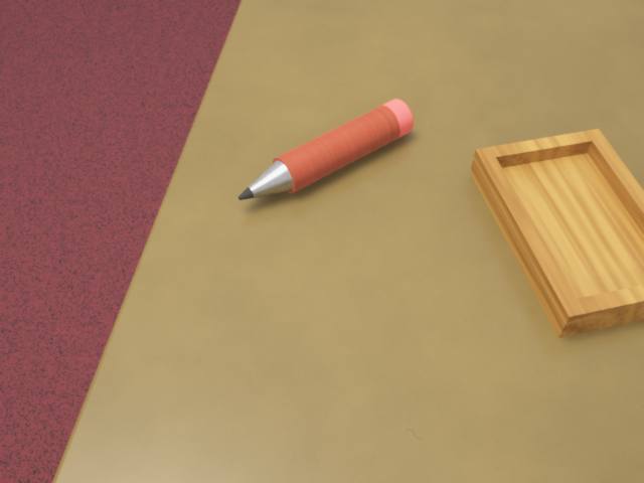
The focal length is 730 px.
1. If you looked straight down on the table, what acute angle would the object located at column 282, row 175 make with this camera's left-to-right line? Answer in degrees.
37
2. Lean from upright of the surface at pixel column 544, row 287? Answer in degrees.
0
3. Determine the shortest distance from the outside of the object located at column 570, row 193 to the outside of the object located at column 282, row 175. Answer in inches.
1.4
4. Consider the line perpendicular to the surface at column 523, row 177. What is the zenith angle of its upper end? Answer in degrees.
0
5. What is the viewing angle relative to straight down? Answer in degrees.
40
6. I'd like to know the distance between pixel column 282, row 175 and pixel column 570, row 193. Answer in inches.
5.2
